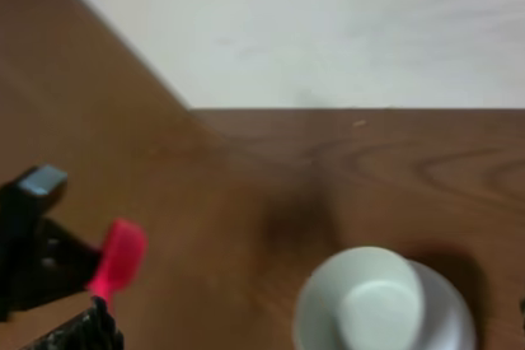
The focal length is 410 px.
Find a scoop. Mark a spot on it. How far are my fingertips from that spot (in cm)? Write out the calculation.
Where the fingertips would meet: pixel (306, 329), depth ≈ 9.5 cm
Scoop: pixel (123, 245), depth ≈ 36.9 cm
Forward = object depth - fingertip depth = 36.9 - 9.5 = 27.4 cm
Right of the fingertips ≈ -16.5 cm
Down from the fingertips ≈ 2.6 cm
Total distance = √(forward² + right² + down²) = √(27.4² + (-16.5)² + 2.6²) = 32.1 cm
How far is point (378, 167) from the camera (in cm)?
56.9
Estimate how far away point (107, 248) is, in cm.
36.6
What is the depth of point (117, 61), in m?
0.938
